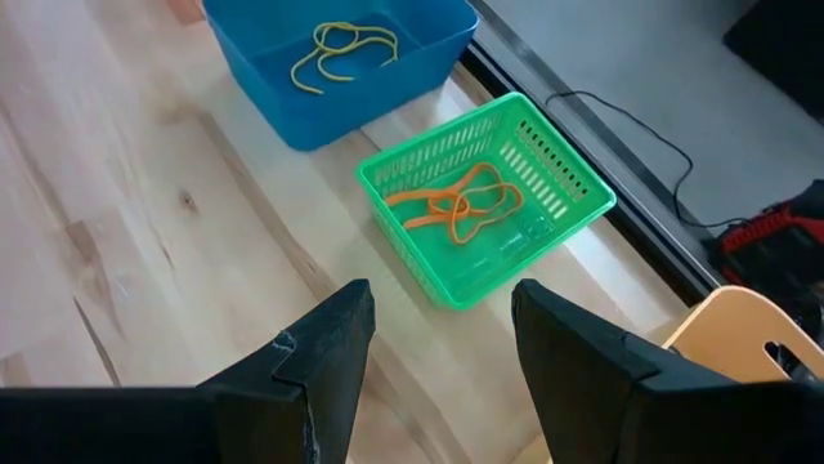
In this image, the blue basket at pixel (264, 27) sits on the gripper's left.
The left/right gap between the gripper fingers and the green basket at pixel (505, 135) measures 7 cm right.
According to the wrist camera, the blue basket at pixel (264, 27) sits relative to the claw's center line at 9 cm up.
